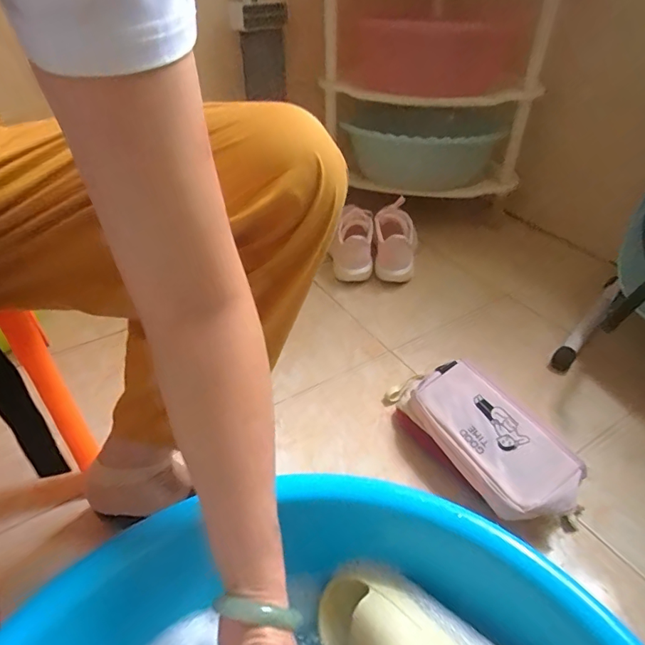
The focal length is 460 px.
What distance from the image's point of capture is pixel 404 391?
0.688m

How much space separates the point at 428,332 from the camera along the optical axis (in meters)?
0.843

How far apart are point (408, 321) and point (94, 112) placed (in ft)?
2.384

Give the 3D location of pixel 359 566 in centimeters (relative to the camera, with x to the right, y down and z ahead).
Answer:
(3.4, 22.0, 41.1)

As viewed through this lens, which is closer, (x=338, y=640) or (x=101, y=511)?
(x=338, y=640)

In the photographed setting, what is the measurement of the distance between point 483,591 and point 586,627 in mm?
72

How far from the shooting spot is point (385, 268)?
2.998ft

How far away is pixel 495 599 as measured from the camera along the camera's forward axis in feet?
1.167

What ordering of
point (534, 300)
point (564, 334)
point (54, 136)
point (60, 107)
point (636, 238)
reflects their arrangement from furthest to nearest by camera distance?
point (534, 300), point (564, 334), point (636, 238), point (54, 136), point (60, 107)

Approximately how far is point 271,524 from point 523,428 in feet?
1.240

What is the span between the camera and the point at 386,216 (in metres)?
0.930

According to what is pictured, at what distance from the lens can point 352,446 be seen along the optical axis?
633 millimetres

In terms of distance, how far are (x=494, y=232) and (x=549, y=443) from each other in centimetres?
60.8

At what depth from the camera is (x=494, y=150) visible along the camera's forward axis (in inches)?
42.81

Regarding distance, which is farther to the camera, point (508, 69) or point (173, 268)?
point (508, 69)

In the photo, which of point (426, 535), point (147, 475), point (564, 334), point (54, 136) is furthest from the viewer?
point (564, 334)

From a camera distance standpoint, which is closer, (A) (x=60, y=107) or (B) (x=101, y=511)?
(A) (x=60, y=107)

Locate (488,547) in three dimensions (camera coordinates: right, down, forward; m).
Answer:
(0.132, 0.178, 0.361)

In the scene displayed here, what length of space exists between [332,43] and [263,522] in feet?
3.156

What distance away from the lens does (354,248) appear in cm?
90.4

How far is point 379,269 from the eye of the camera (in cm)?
93.2

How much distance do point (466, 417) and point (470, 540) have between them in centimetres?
23.7

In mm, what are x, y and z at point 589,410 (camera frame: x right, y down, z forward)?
(407, 134, 695)
